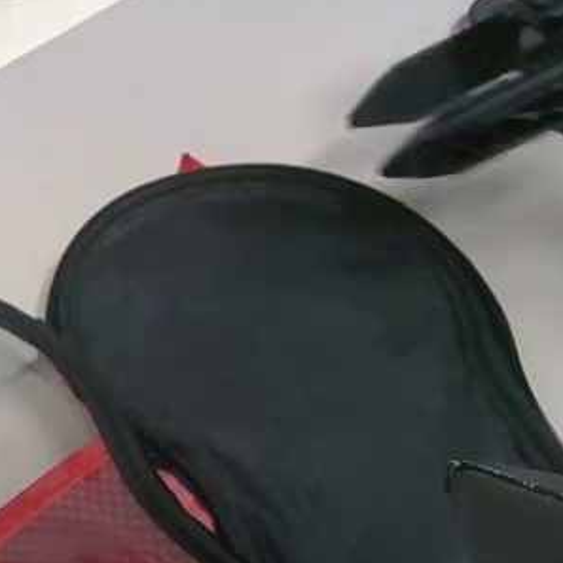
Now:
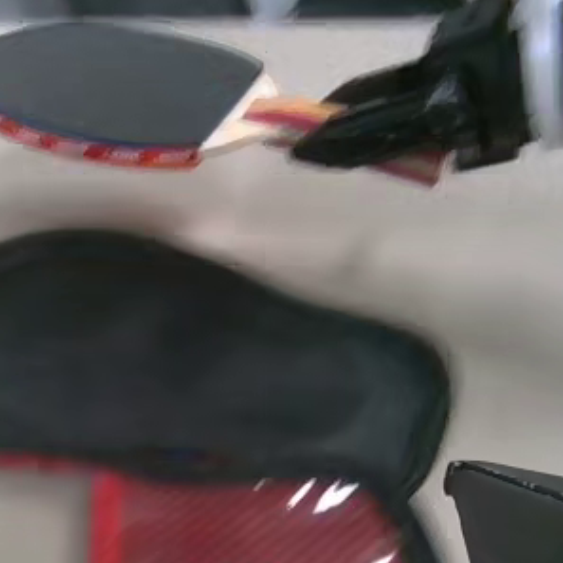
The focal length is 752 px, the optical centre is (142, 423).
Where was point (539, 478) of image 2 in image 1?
on the gripper
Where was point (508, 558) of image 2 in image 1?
on the gripper
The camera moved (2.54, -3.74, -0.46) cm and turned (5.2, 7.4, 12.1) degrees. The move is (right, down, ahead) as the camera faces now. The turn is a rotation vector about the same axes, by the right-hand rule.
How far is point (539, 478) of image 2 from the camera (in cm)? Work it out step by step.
In image 1: it moves with the camera, so can't triangulate
Depth: about 8.8 cm
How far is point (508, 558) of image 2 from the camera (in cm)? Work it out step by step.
In image 1: it moves with the camera, so can't triangulate
Depth: about 8.9 cm
